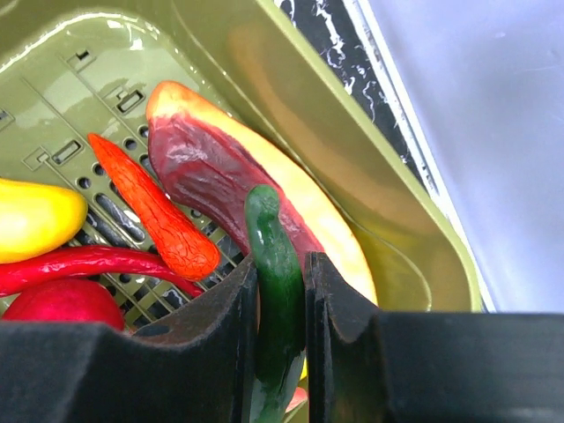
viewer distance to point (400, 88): 41.0 centimeters.
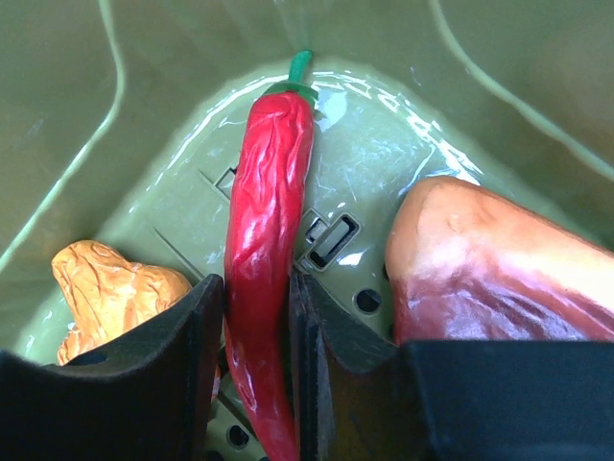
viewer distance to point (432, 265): 13.1 centimeters.
